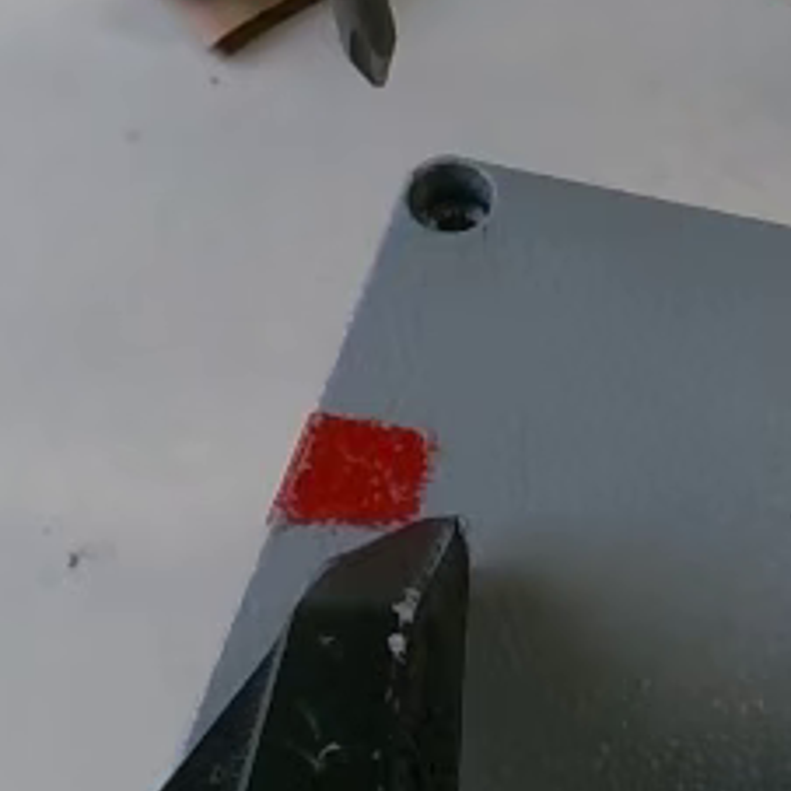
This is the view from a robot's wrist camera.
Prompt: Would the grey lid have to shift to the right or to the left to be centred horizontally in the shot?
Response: Left.

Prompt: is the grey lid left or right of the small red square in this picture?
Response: Right.

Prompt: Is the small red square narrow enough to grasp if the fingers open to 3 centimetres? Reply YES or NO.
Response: YES.

